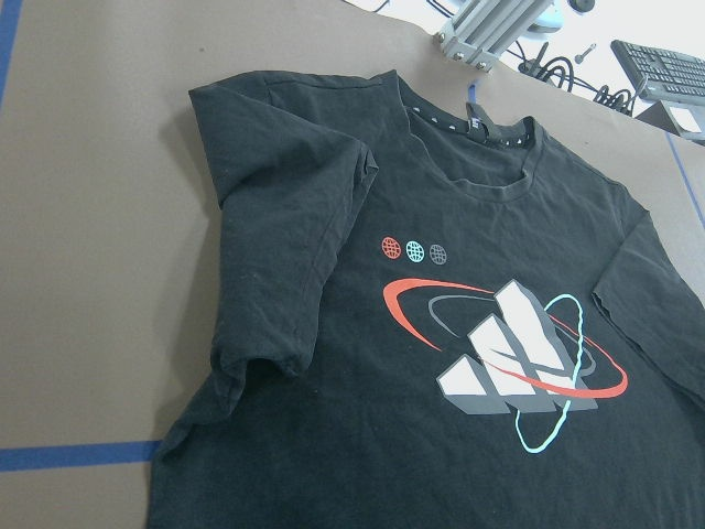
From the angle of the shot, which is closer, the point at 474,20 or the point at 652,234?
the point at 474,20

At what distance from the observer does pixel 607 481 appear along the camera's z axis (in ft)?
1.343

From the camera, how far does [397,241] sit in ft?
1.327

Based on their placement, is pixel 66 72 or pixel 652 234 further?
pixel 652 234

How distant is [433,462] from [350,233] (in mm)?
171

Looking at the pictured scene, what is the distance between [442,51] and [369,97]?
5.71 inches

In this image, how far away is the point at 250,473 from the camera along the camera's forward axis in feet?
0.917

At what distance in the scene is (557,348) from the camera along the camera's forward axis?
1.459 feet

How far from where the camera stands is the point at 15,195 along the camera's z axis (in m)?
0.282

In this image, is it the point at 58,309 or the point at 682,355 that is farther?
the point at 682,355

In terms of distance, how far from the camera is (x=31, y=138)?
0.298 metres

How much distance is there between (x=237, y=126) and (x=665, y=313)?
0.450 metres

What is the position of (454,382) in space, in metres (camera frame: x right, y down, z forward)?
(0.074, 0.084, 0.374)

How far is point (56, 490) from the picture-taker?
9.38 inches

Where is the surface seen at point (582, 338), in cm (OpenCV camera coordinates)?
(20.8, 6.5, 46.6)

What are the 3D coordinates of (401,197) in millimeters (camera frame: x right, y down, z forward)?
(40, -58, 427)

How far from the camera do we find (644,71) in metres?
1.028

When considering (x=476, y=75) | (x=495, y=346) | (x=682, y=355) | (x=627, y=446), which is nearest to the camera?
(x=495, y=346)

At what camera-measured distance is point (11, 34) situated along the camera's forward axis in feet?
1.042

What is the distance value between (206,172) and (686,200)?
649 millimetres

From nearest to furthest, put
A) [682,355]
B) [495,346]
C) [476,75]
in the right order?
[495,346], [682,355], [476,75]

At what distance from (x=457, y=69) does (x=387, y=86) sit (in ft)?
0.408

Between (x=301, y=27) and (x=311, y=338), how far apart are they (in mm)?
296
